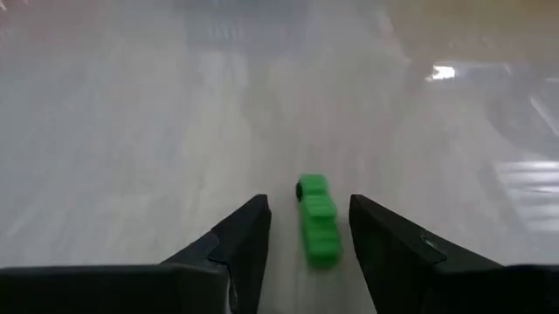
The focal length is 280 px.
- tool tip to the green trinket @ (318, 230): 1.0 cm
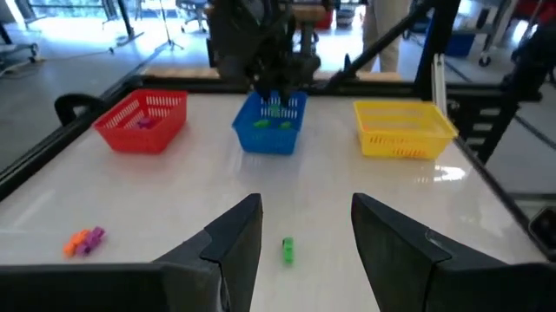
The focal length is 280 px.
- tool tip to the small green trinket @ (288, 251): 23.8 cm
